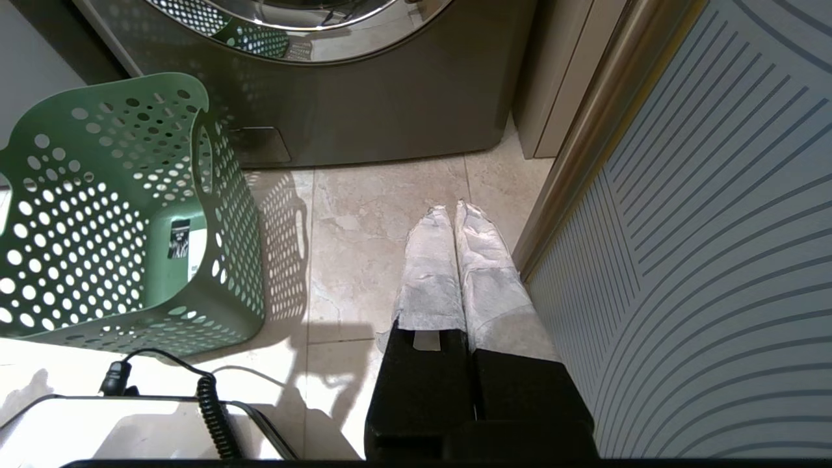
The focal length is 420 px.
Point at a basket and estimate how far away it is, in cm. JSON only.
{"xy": [97, 194], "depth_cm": 71.2}
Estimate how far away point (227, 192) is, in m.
0.64
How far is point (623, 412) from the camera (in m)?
0.38
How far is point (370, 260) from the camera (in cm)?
82.7
